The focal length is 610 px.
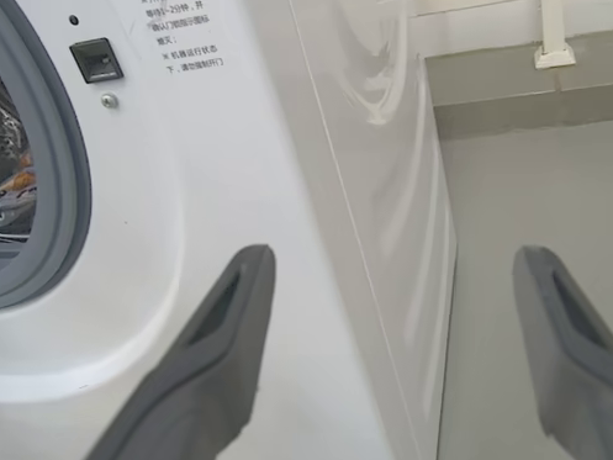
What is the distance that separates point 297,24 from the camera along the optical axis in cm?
30.6

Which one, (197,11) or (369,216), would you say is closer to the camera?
(197,11)

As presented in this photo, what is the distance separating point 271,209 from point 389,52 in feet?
0.744

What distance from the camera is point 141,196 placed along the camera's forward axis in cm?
36.5

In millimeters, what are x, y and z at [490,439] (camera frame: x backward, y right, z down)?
(-582, 176, 200)

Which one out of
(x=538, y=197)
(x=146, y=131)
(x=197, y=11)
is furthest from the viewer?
(x=538, y=197)

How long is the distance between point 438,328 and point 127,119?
403 millimetres

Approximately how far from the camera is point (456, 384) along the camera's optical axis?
64.4cm

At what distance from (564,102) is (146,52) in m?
0.866

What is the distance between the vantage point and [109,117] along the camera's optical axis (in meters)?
0.335

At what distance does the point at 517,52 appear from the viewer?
109.7cm

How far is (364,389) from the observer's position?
1.298 feet

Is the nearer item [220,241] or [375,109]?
[220,241]

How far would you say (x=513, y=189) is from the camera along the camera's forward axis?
0.901 m

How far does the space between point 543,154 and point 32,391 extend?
31.26 inches

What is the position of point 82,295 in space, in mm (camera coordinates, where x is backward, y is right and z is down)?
(-437, -152, 44)

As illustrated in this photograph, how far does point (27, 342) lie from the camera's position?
48.5 cm
